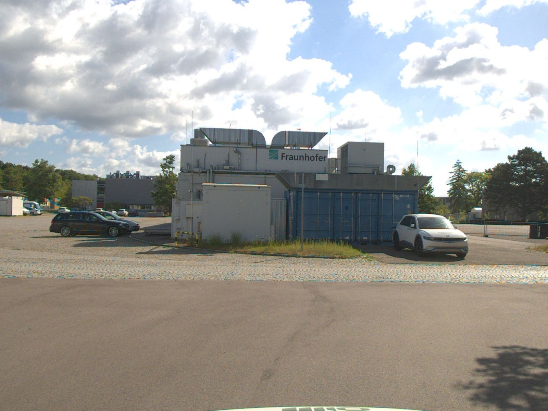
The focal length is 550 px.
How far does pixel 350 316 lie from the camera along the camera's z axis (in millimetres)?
8101

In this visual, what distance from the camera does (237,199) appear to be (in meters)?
25.3

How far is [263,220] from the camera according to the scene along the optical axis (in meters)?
25.3

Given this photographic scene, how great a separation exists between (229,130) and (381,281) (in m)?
20.8

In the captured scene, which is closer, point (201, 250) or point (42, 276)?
point (42, 276)

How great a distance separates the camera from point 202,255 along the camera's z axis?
21.6 m

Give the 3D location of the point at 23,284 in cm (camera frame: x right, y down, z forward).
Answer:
(-503, 152, 1132)

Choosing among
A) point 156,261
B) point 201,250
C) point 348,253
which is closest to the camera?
point 156,261

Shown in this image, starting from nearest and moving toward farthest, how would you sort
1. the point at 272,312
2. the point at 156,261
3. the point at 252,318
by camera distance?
the point at 252,318
the point at 272,312
the point at 156,261

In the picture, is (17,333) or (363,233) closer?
(17,333)

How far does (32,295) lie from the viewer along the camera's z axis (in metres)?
9.84

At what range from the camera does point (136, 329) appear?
23.3ft

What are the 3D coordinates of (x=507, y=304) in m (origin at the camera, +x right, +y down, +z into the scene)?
(4.21, 1.70, 9.79)

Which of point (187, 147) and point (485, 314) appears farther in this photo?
point (187, 147)

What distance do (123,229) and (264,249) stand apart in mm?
14828

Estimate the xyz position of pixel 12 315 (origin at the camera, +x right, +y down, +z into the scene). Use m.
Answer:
(-3.70, 1.48, 8.00)

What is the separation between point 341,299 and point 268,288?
2.07 m

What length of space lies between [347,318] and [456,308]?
2318mm

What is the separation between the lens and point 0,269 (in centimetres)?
1446

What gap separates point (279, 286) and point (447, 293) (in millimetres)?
3469

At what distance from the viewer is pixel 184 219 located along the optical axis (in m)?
29.3

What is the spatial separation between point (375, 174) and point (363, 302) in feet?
75.3

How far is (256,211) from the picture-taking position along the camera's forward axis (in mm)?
25315
